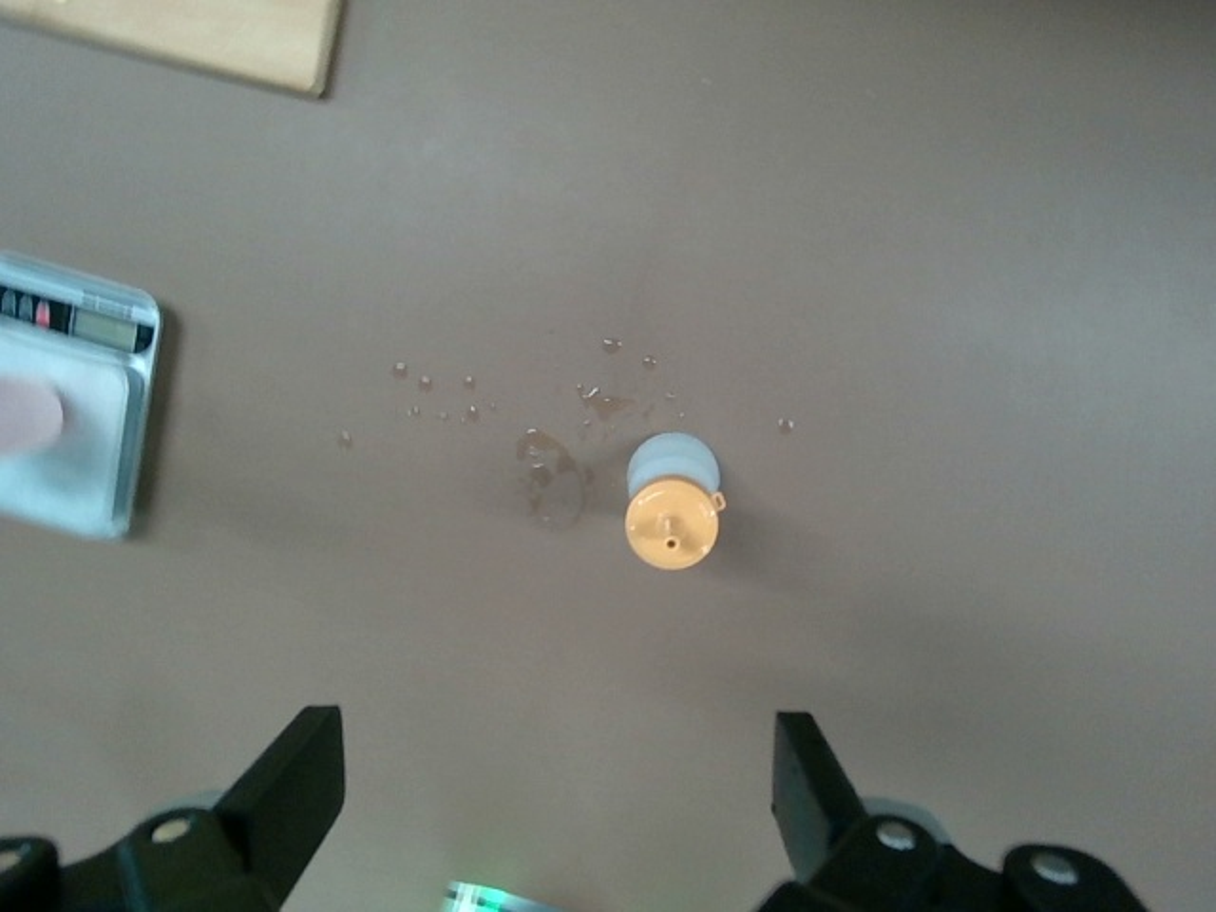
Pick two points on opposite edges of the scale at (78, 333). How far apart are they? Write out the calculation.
True size ≈ 20.8 cm
Opposite edges: (80, 274), (80, 534)
Size in the image = 534 - 274 = 260 px
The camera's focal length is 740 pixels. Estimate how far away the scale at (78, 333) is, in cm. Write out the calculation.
Distance = focal length · true size / size in the image = 740 · 20.8 / 260 = 59.2 cm
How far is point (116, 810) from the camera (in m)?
0.67
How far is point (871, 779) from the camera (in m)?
0.61
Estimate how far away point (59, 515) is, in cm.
58.7
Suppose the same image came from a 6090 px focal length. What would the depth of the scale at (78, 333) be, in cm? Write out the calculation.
Distance = focal length · true size / size in the image = 6090 · 20.8 / 260 = 487.2 cm
